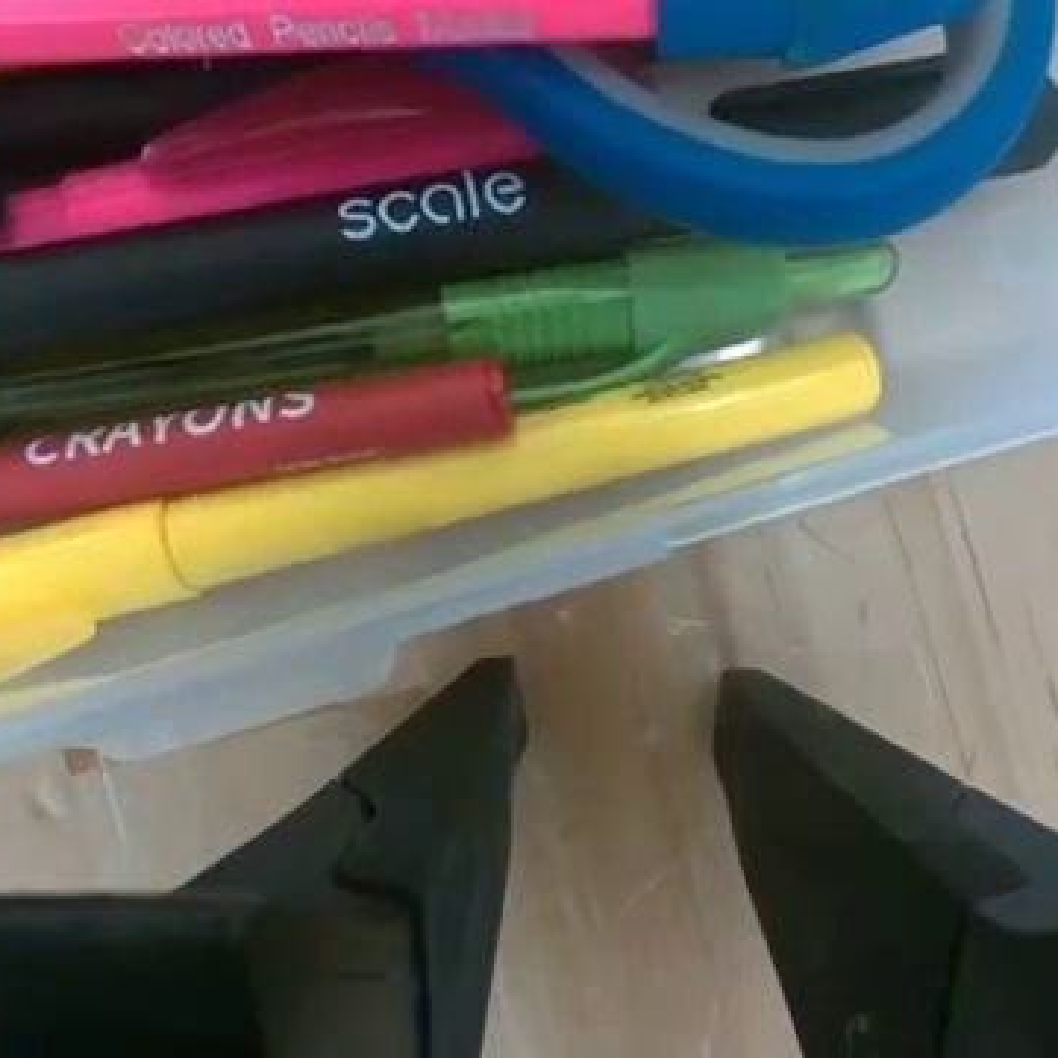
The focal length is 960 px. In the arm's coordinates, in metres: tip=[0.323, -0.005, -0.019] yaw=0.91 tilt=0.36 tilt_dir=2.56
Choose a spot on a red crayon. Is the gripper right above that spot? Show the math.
Red crayon: pixel (145, 451)
Where the gripper would land: (617, 697)
Error right in the image ~ -0.049 m
Error up in the image ~ 0.027 m
Image right, in the arm's axes = (cos(yaw), sin(yaw)) = (cos(0.91), sin(0.91)) = (0.614, 0.790)
Image up, in the arm's axes = (-sin(yaw), cos(yaw)) = (-0.790, 0.614)
Move = error right * image right + error up * image up = -0.049 * (0.614, 0.790) + 0.027 * (-0.790, 0.614) = (-0.051, -0.022) m
Goal = tip + move = (0.323, -0.005) + (-0.051, -0.022) = (0.272, -0.027) m
Distance to move = sqrt((-0.051)**2 + (-0.022)**2) = 0.056 m
Lined up (within 0.02 m)? 0.056 >= 0.02, so no
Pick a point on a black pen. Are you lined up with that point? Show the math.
Black pen: pixel (171, 271)
Where the gripper would land: (617, 697)
Error right in the image ~ -0.044 m
Error up in the image ~ 0.043 m
Image right, in the arm's axes = (cos(yaw), sin(yaw)) = (cos(0.91), sin(0.91)) = (0.614, 0.790)
Image up, in the arm's axes = (-sin(yaw), cos(yaw)) = (-0.790, 0.614)
Move = error right * image right + error up * image up = -0.044 * (0.614, 0.790) + 0.043 * (-0.790, 0.614) = (-0.061, -0.008) m
Goal = tip + move = (0.323, -0.005) + (-0.061, -0.008) = (0.262, -0.013) m
Distance to move = sqrt((-0.061)**2 + (-0.008)**2) = 0.062 m
Lined up (within 0.02 m)? 0.062 >= 0.02, so no
